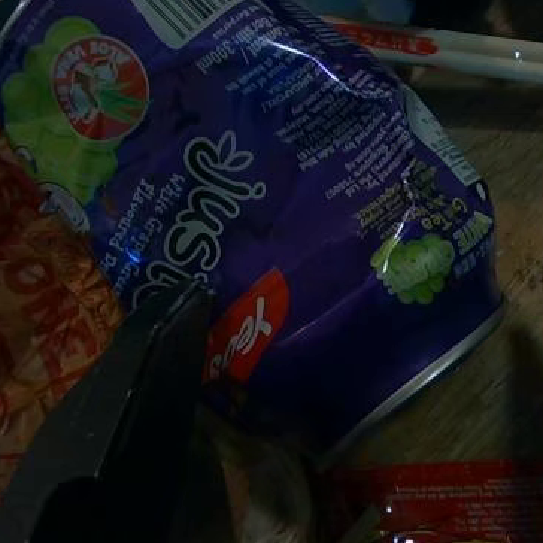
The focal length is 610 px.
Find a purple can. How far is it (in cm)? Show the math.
Pixel: (240, 184)
Opposite edges: (113, 285), (378, 60)
Size in pixels = √((378 - 113)² + (285 - 60)²) = 348 px
Physical size ≈ 6.6 cm
Depth = focal length · physical size / size in pixels = 610 · 6.6 / 348 = 11.6 cm
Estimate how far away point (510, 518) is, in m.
0.119
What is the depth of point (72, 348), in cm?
14.8
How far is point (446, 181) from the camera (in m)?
0.105
